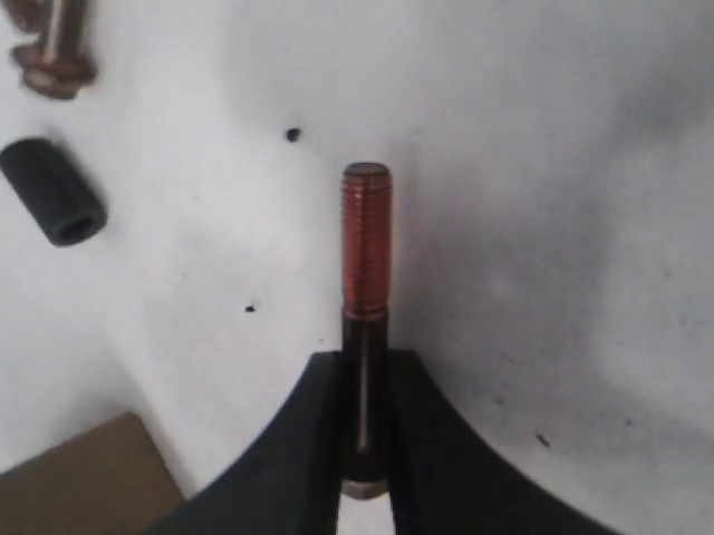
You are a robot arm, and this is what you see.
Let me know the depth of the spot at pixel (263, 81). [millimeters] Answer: 126 millimeters.
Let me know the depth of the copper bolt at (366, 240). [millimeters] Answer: 100 millimeters.
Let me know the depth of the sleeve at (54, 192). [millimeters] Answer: 168 millimeters.
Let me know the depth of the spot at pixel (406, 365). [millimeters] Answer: 107 millimeters.
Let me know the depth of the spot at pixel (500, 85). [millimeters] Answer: 97 millimeters.
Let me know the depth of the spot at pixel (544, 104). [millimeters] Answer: 94 millimeters.
